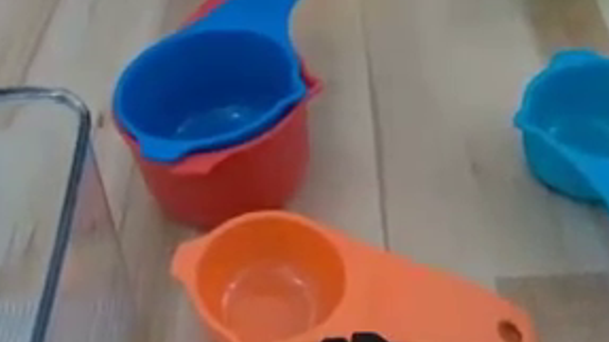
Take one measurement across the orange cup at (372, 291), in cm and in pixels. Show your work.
Actual size: about 11.7 cm
Endpoints: (184, 285), (498, 295)
Size in pixels = sqrt((498 - 184)^2 + (295 - 285)^2) = 314 px
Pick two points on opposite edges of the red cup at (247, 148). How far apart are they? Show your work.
Actual size: about 7.2 cm
Endpoints: (146, 183), (307, 129)
Size in pixels = sqrt((307 - 146)^2 + (183 - 129)^2) = 170 px
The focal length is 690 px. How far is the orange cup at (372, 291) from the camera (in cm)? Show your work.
Distance from the camera = focal length * actual size / size in pixels = 690 * 11.7 / 314 = 25.7 cm
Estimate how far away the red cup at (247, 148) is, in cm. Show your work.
Distance from the camera = focal length * actual size / size in pixels = 690 * 7.2 / 170 = 29.2 cm
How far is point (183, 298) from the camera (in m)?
0.289
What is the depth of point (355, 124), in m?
0.344
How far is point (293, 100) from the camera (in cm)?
27.5
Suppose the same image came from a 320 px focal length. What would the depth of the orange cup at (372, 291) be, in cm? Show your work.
Distance from the camera = focal length * actual size / size in pixels = 320 * 11.7 / 314 = 11.9 cm
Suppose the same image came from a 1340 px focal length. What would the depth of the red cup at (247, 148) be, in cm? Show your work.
Distance from the camera = focal length * actual size / size in pixels = 1340 * 7.2 / 170 = 56.8 cm
